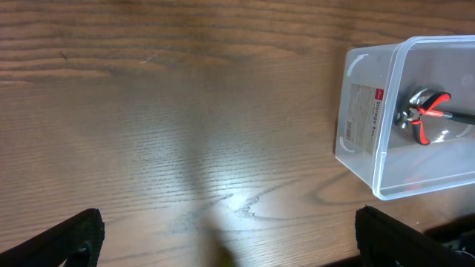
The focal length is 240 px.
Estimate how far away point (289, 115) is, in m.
0.334
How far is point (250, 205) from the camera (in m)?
0.367
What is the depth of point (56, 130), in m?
0.269
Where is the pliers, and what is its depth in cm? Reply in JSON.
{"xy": [441, 96], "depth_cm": 36.0}
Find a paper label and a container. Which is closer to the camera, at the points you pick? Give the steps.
Paper label: at (365, 108), depth ~ 29.0 cm
Container: at (406, 169), depth ~ 42.4 cm
Comparison: 29.0 < 42.4
Closer: paper label
